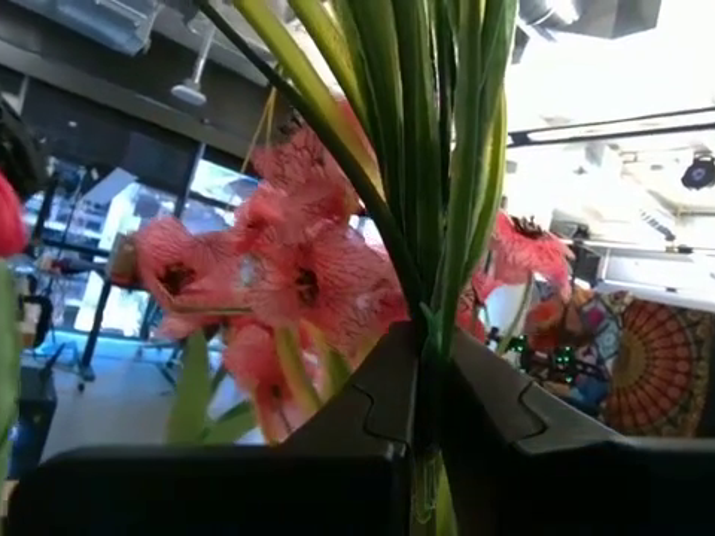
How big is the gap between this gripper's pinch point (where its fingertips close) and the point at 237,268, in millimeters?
63

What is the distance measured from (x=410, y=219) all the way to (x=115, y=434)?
10.590ft

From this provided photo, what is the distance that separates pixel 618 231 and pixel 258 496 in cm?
498.6

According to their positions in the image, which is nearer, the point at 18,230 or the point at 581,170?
the point at 18,230

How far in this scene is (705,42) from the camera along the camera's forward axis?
8.549 ft

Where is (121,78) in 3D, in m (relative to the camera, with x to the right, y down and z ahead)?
(-1.859, -1.504, 3.907)

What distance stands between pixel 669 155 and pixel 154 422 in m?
4.240

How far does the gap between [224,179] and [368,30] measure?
4505 millimetres

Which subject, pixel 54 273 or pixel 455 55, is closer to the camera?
pixel 455 55

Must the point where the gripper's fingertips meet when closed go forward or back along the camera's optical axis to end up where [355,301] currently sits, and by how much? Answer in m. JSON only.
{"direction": "forward", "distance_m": 0.020}

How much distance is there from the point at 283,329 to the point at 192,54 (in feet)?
15.082

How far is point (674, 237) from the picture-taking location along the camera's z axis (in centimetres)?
407.5

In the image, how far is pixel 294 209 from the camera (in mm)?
135

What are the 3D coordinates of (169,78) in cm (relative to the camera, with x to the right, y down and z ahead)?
(-154.9, -157.1, 406.6)

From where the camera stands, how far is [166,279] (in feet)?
0.482

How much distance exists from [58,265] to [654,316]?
460.7 cm

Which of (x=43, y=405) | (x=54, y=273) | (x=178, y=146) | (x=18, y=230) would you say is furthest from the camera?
(x=178, y=146)

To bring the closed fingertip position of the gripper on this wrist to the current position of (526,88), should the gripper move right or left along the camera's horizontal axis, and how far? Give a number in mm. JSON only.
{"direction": "right", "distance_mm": 1284}

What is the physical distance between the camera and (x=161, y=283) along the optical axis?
14.6cm

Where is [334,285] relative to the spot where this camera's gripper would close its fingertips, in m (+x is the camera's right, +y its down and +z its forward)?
(-0.023, -0.013, 0.022)

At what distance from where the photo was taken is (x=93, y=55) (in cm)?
380.5

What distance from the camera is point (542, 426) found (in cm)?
6.1

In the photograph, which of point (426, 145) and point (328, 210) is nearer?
point (426, 145)

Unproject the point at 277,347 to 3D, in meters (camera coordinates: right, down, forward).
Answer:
(-0.022, 0.023, 0.140)

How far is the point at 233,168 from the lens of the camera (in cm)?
440.9

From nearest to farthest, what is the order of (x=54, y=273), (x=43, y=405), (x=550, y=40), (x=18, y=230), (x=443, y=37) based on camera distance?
(x=443, y=37) → (x=18, y=230) → (x=43, y=405) → (x=550, y=40) → (x=54, y=273)

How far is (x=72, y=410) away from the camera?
9.879ft
